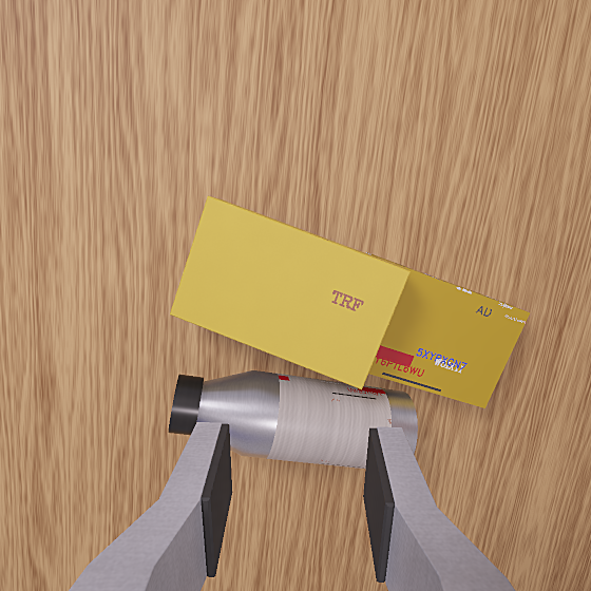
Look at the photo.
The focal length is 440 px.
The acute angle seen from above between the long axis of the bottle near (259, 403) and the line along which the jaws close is 11°.
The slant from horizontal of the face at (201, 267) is 16°.
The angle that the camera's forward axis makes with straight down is 16°.
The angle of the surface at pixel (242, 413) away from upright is 58°.
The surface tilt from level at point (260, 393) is 54°.
